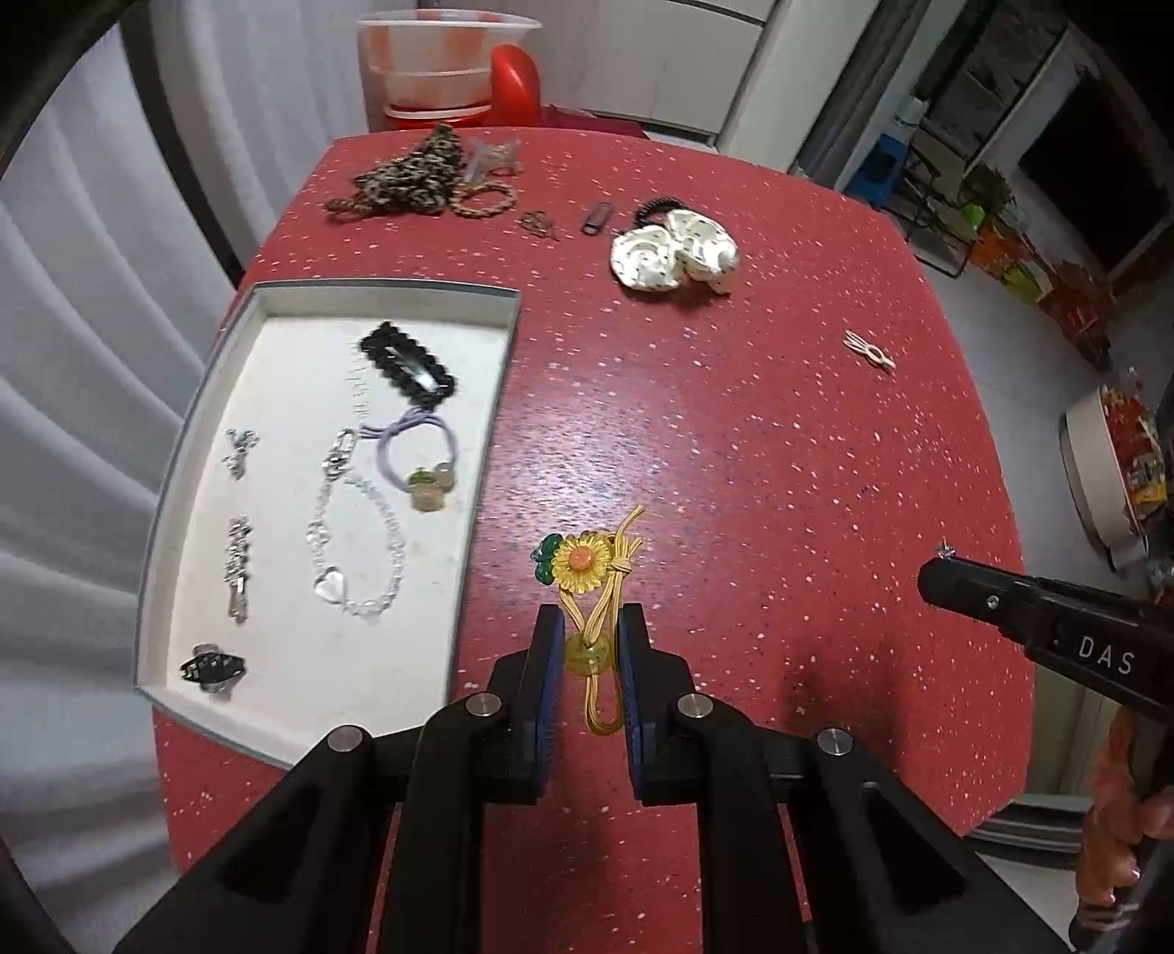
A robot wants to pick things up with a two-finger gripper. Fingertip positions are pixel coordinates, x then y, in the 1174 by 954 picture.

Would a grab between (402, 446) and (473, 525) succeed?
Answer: No

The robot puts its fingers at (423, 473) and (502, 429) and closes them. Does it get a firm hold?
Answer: No

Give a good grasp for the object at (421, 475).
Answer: [[414, 462], [459, 506]]

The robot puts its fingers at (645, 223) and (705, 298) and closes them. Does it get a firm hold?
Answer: Yes

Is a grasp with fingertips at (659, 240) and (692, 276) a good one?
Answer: No

